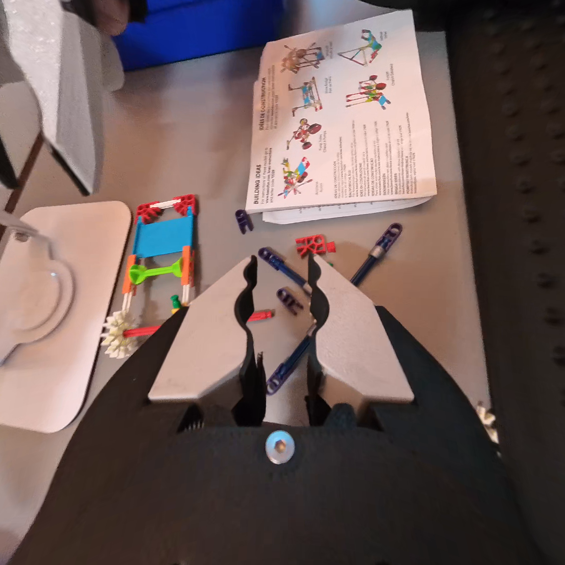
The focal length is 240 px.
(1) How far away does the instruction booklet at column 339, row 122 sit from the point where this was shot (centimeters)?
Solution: 20.3 centimeters
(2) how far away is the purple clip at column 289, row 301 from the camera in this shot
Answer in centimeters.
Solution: 19.2 centimeters
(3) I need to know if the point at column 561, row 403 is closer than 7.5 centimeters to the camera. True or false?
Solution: false
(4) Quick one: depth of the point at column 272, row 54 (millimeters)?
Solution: 240 millimeters
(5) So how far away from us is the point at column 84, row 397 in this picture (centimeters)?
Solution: 20.5 centimeters
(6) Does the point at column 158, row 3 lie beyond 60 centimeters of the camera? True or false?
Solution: false
